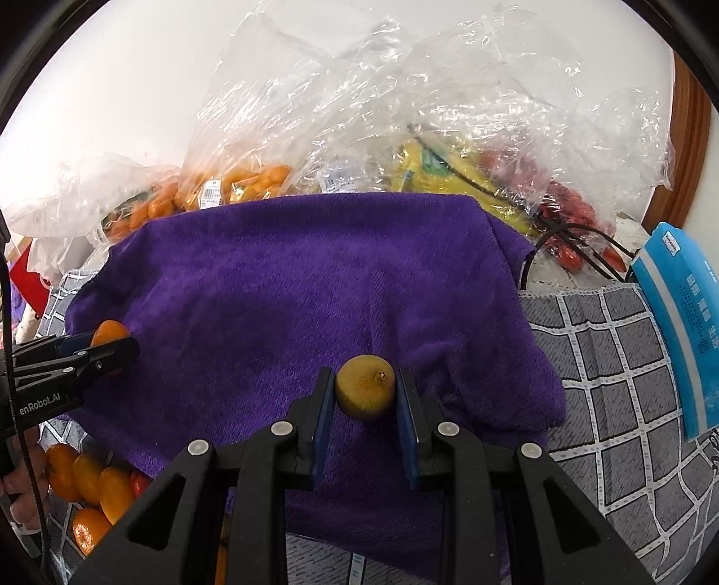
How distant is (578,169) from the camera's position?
6.73 inches

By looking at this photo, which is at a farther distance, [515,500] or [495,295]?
[495,295]

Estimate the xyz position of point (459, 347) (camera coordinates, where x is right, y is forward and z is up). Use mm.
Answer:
(49, 135, -21)

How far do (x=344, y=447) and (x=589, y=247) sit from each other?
0.768ft

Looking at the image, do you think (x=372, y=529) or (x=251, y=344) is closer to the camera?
(x=372, y=529)

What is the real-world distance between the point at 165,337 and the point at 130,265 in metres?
0.109

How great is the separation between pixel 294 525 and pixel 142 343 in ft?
0.566

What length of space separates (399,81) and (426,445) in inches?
10.32

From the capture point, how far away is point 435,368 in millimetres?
134

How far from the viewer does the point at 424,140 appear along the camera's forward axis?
0.201 m

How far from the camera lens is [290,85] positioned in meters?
0.213

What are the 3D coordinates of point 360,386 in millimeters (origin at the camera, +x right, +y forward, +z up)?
(-2, 104, -31)

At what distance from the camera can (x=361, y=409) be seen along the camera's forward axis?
0.336 ft

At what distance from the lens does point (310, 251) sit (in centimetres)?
20.7

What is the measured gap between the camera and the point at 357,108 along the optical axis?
21.3 centimetres

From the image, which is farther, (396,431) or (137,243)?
(137,243)

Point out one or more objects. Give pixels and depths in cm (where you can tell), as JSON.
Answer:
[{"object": "orange", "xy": [109, 332]}, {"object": "towel", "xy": [315, 270], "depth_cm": 19.3}]

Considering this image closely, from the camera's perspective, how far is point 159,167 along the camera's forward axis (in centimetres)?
27.2
